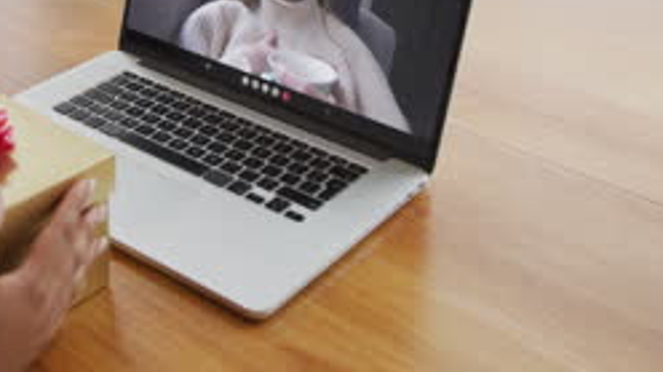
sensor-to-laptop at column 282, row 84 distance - 1.59 metres
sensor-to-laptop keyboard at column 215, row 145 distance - 1.56 metres
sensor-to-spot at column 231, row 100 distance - 1.63 metres
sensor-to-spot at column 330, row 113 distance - 1.56 metres
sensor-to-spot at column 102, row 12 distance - 1.86 metres
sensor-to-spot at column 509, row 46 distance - 1.77 metres
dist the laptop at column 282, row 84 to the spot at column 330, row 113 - 0.05 metres
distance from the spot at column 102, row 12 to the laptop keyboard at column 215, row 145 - 0.34 metres
